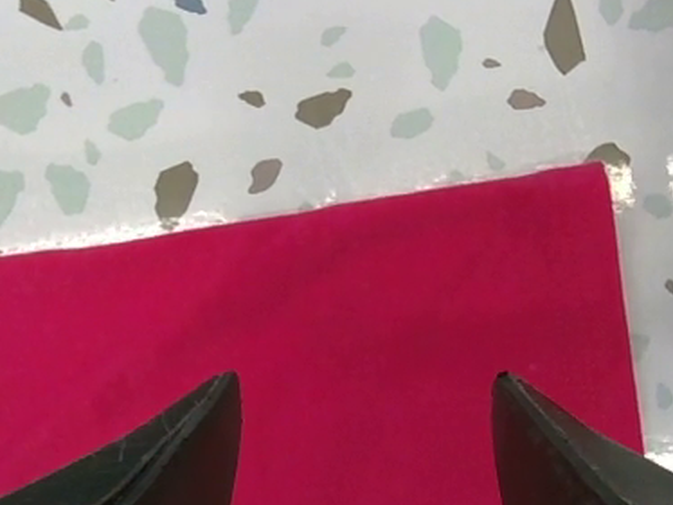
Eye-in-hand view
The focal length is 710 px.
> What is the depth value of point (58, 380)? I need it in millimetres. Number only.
251
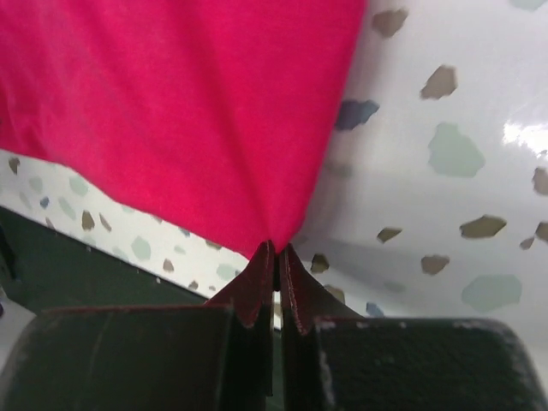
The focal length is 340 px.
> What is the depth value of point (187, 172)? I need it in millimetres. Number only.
149
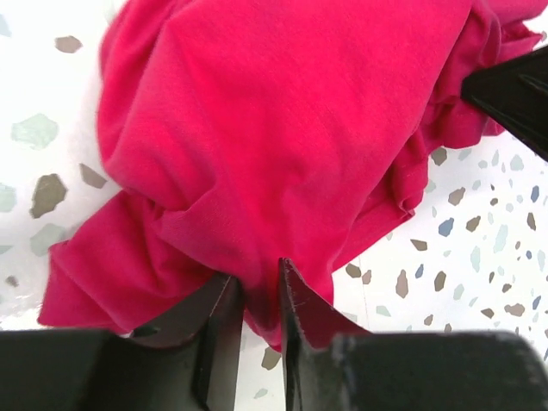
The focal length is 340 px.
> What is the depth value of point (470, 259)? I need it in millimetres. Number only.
270
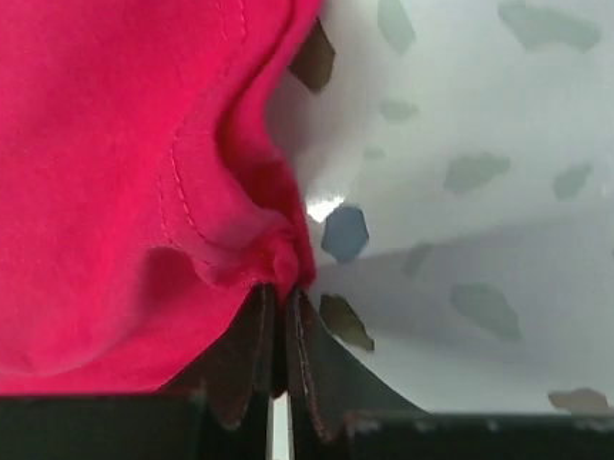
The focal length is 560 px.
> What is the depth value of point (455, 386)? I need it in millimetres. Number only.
144
